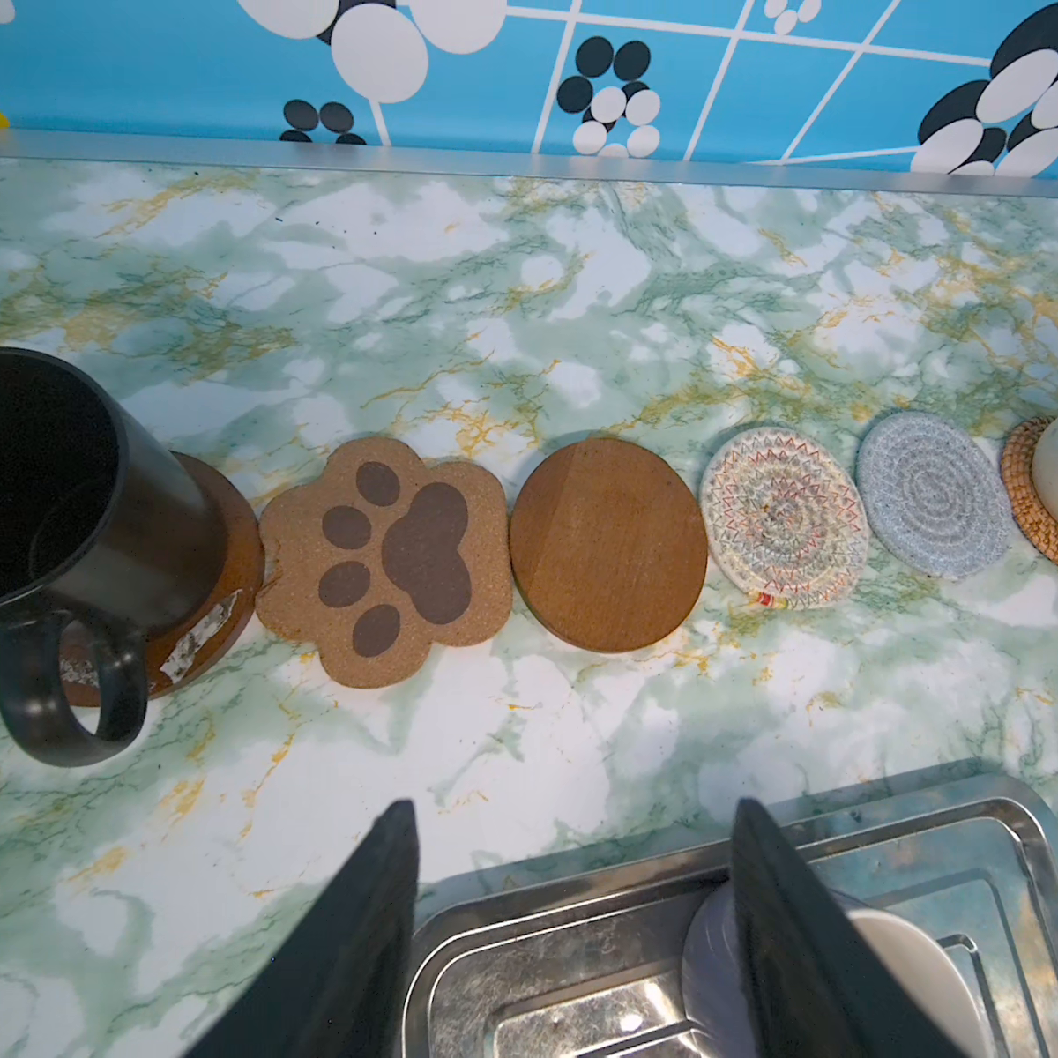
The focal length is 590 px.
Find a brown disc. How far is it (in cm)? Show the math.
Location: (608, 531)
Opposite edges: (583, 441), (632, 650)
Size in pixels = sqrt((632 - 583)^2 + (650 - 441)^2) = 215 px
Actual size: about 10.9 cm
Depth = focal length * actual size / size in pixels = 590 * 10.9 / 215 = 29.9 cm
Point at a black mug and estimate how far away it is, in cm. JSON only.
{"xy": [3, 512], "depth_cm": 23.4}
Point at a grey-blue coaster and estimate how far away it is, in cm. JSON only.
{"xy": [932, 490], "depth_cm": 37.5}
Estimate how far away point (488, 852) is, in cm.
27.1
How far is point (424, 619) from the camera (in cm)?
29.3
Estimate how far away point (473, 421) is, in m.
0.34
